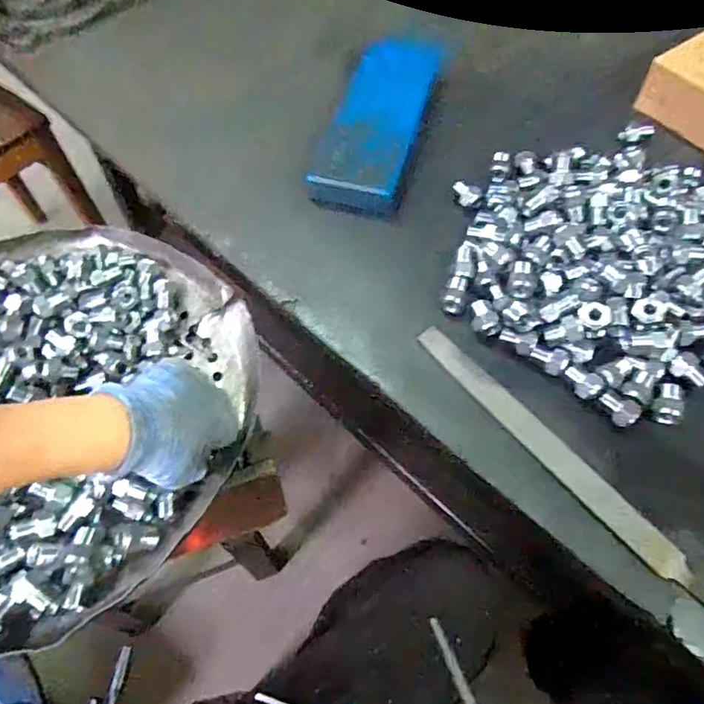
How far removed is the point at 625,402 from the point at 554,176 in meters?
0.239

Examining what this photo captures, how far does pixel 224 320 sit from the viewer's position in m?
0.547

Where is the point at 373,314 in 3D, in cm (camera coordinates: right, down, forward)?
(2.0, -3.4, 50.8)

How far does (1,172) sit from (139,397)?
28.77 inches

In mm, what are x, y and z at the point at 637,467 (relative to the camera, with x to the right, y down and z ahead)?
(219, 89, 433)

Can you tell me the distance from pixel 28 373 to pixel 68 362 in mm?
38

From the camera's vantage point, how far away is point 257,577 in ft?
3.161

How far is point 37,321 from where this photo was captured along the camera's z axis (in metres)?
0.518

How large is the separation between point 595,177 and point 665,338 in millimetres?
184

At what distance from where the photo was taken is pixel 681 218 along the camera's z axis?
0.490 metres

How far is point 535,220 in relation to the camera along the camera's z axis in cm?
50.0

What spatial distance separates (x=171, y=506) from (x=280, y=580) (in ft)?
1.887

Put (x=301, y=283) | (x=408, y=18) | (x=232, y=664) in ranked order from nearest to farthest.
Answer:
(x=301, y=283) → (x=408, y=18) → (x=232, y=664)

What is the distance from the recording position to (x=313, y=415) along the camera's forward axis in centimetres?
101.4

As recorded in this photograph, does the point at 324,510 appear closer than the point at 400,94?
No

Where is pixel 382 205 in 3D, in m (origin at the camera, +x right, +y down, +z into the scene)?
(0.031, -0.147, 0.561)

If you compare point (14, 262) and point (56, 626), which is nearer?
point (56, 626)

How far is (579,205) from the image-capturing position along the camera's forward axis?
1.644ft

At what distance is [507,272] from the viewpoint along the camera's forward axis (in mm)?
490

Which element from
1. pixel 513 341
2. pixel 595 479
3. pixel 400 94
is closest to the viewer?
pixel 595 479

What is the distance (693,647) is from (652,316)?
23.9cm

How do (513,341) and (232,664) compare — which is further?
(232,664)

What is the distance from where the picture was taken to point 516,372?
0.466 metres
